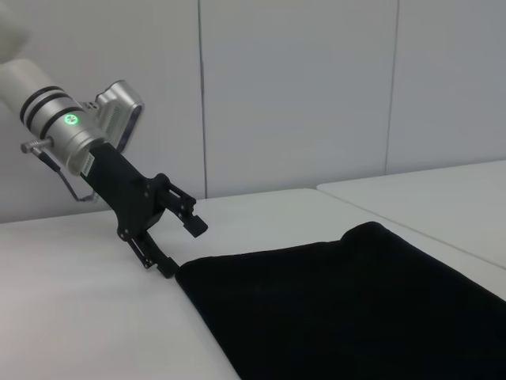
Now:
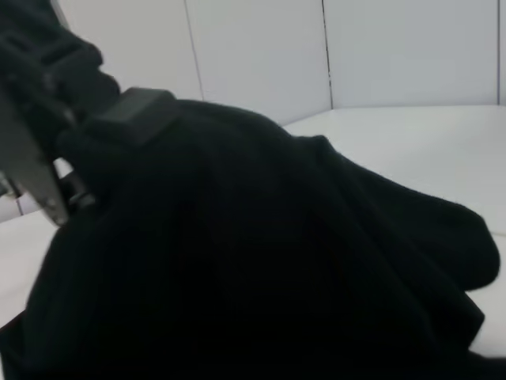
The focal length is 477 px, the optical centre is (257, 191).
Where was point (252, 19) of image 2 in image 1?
[460, 50]
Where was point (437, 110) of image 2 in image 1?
out of view
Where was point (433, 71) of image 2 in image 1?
out of view
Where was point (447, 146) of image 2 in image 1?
out of view
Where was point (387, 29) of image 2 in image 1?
out of view
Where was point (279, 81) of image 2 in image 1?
[473, 117]
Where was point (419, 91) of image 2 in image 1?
out of view
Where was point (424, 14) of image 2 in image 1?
out of view
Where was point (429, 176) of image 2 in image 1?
out of view
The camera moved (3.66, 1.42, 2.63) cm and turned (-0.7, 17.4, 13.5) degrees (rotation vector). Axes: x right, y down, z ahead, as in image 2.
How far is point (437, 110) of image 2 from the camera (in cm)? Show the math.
Match in image 1: out of view, so can't triangulate
Depth ≈ 102.5 cm
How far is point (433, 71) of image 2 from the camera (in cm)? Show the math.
Match in image 1: out of view, so can't triangulate
Depth ≈ 103.4 cm
